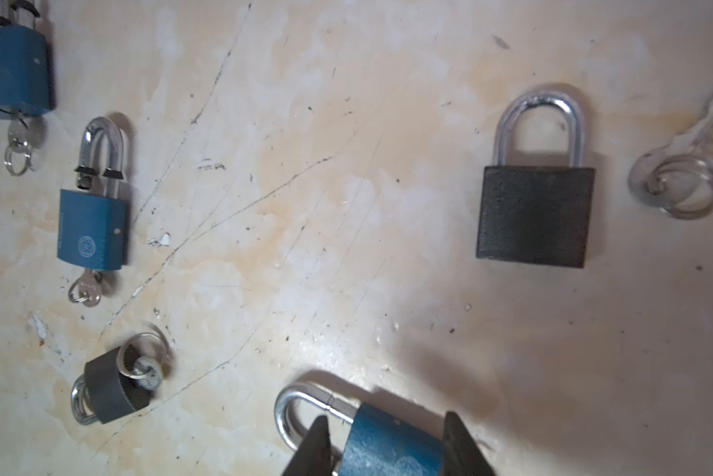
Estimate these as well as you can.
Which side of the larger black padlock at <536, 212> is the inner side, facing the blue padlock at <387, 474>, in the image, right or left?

Left

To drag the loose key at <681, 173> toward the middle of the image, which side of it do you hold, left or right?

Left

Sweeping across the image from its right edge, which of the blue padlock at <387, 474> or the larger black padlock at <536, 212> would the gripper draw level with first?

The larger black padlock

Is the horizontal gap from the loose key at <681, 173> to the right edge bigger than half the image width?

No

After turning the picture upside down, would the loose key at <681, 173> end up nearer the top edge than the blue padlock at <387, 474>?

No

